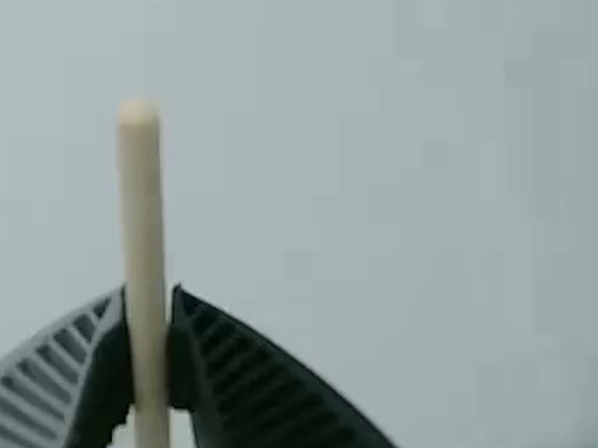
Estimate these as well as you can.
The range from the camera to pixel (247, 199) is 567mm.
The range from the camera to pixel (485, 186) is 738mm.
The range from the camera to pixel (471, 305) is 719mm.
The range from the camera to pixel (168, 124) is 520mm.
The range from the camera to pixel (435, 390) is 682mm.
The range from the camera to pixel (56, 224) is 466mm.
